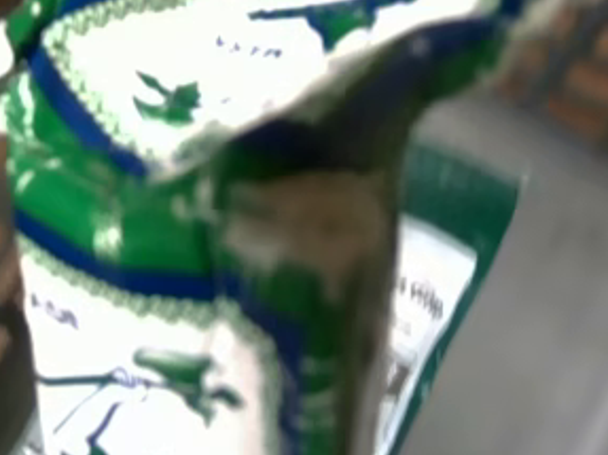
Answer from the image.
Query: If I'm looking through this camera, how far away is the spot at pixel (475, 449)?
Result: approximately 278 mm
Query: Find the depth of the spot at pixel (553, 70).
Result: approximately 259 mm
Query: The spot at pixel (553, 70) from the spot at pixel (424, 193), distance?
Result: approximately 66 mm
Query: Let me know the depth of the spot at pixel (541, 341).
Result: approximately 285 mm
Query: What's the length of the vector from the spot at pixel (475, 449) to the spot at pixel (541, 341)?
Result: approximately 50 mm
